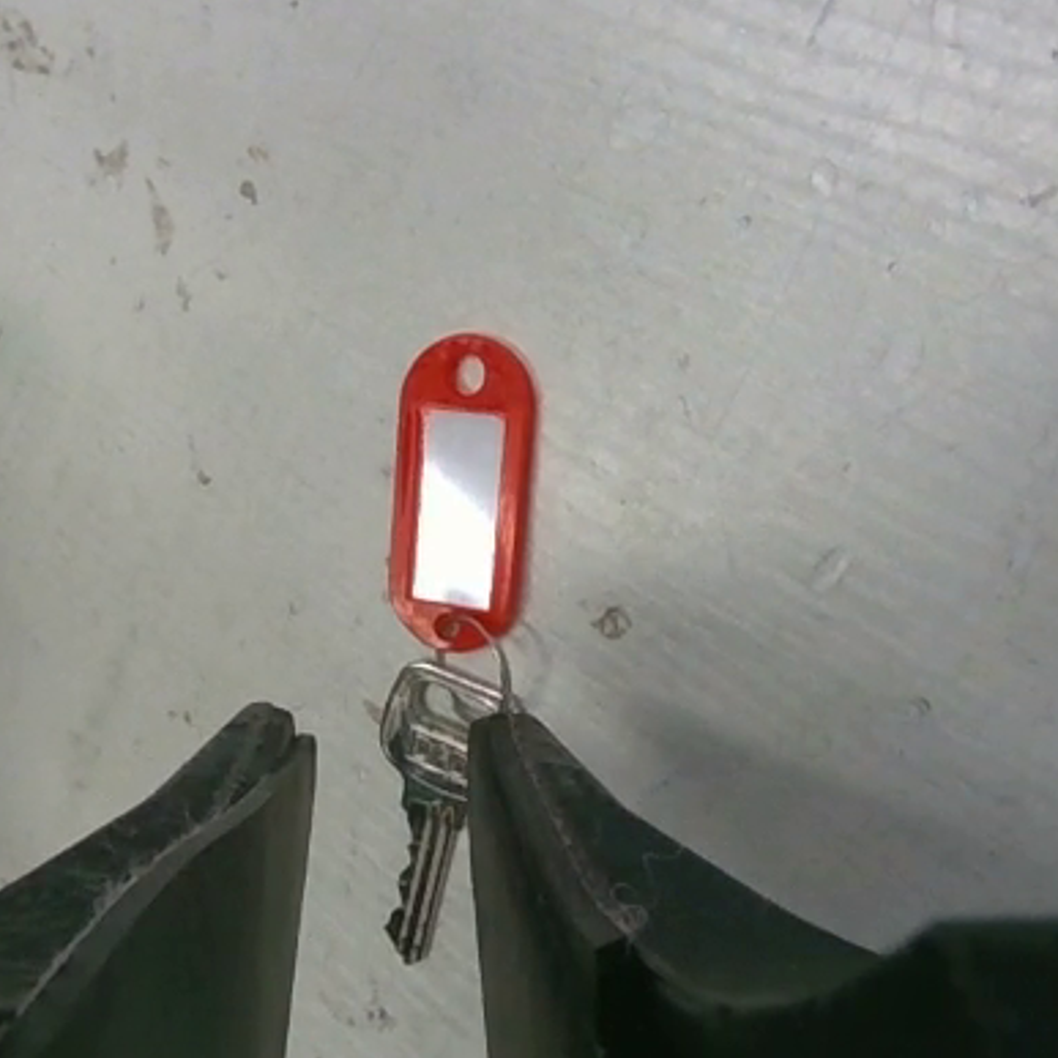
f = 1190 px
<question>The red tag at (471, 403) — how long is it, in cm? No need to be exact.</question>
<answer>5 cm</answer>
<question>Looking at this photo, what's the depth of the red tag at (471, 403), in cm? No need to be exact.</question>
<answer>18 cm</answer>
